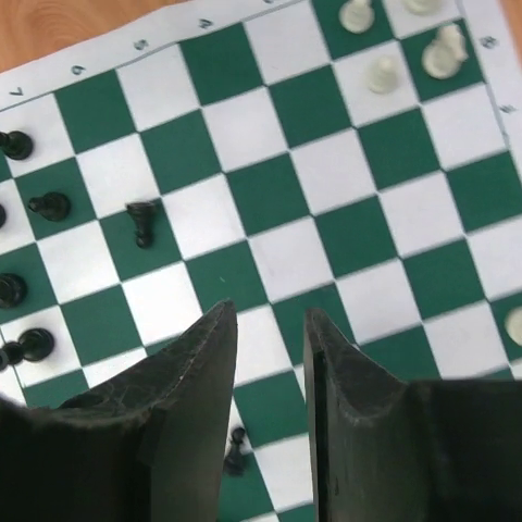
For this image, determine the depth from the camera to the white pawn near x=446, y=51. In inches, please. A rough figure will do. Around 9 in.
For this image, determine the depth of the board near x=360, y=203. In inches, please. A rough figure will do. Around 10 in.
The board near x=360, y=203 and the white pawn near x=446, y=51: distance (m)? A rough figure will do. About 0.09 m.
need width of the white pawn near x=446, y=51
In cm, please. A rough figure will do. Looks like 2 cm.
